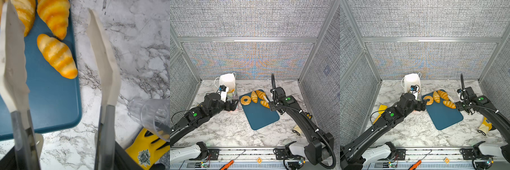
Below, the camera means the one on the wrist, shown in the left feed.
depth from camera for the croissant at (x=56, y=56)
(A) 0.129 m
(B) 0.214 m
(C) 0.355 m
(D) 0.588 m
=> B
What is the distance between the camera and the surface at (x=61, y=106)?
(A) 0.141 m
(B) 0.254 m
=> B
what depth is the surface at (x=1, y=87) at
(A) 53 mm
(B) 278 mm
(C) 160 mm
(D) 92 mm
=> A
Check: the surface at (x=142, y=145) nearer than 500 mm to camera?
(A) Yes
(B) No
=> A
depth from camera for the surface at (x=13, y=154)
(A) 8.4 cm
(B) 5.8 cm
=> B
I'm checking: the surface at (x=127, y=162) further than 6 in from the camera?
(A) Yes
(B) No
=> B
